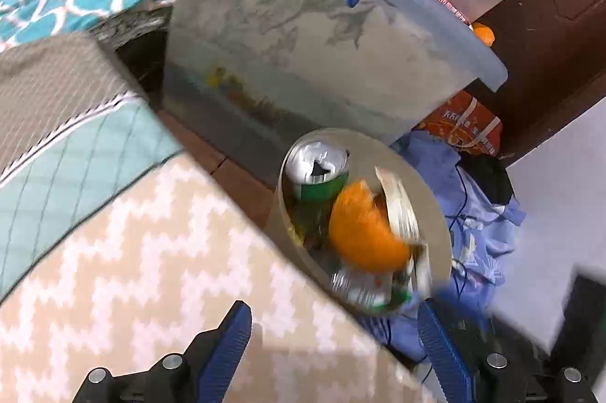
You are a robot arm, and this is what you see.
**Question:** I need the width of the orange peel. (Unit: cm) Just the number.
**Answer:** 4.9

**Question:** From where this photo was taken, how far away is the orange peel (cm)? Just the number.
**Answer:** 21.1

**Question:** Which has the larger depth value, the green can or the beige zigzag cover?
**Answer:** green can

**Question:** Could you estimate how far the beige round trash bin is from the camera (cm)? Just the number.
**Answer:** 33.8

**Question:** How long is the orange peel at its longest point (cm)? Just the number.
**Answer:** 7.8

